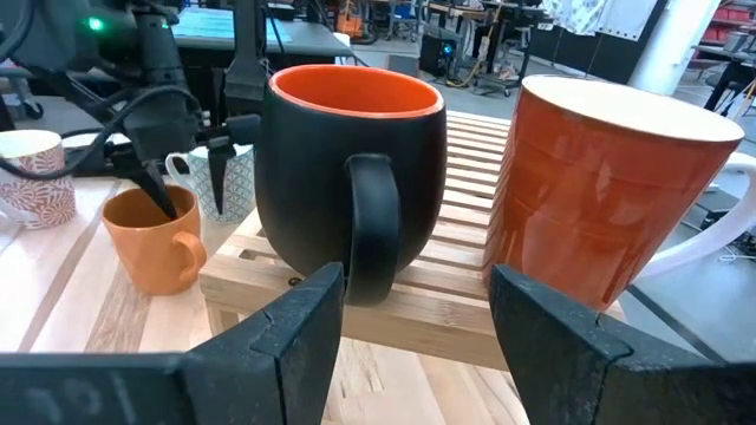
After a vertical cut through the gripper's center, which piece, left or right, should I keep to hold on to the terracotta mug at x=618, y=151?
A) left B) right
B
If the image were displayed upside down on a monitor, which of the dark mug at x=350, y=146 or the handle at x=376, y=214 would a viewer see further up the screen?
A) the handle B) the dark mug
A
Suppose the gripper grabbed at its current spot and missed the terracotta mug at x=618, y=151; from the camera's view, was the terracotta mug at x=618, y=151 to the right or left of the miss?
A) left B) right
B
